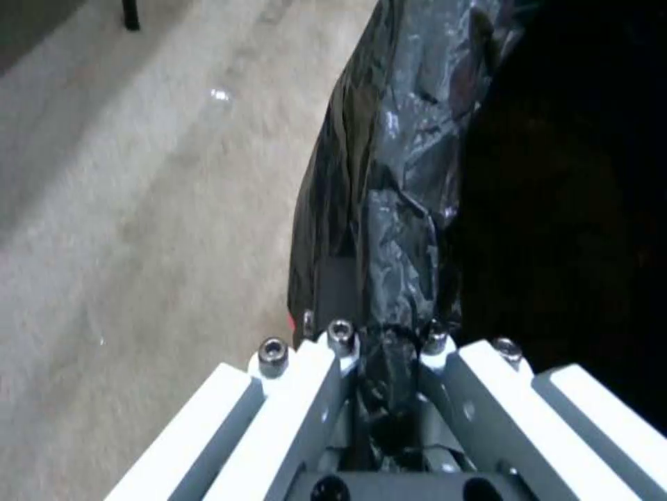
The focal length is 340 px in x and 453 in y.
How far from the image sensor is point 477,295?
0.782 ft

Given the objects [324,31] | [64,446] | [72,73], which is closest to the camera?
[64,446]

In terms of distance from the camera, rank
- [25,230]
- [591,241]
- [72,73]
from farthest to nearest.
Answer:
1. [72,73]
2. [25,230]
3. [591,241]

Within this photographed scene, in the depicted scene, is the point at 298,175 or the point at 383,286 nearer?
the point at 383,286

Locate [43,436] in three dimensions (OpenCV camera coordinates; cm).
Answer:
(-32.1, 15.6, 37.2)

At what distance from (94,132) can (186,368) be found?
331 mm

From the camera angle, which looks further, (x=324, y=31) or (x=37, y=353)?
(x=324, y=31)

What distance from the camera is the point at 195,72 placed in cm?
66.1

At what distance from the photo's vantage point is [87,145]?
525mm

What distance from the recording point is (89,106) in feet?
1.82

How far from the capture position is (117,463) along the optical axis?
38.4 cm

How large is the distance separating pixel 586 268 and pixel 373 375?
20.0cm

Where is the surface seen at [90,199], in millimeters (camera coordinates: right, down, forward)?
(-355, -55, 493)

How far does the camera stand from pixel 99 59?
0.60 metres

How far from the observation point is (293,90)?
0.73 metres

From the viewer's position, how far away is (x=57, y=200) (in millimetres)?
477

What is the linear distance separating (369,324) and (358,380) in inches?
0.45

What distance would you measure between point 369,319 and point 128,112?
0.63m

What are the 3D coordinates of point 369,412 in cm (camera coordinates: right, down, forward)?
(0.9, 3.1, 8.6)

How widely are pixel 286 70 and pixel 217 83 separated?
160 mm

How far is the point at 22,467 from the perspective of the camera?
35.8 centimetres

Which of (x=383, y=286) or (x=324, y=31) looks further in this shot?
(x=324, y=31)
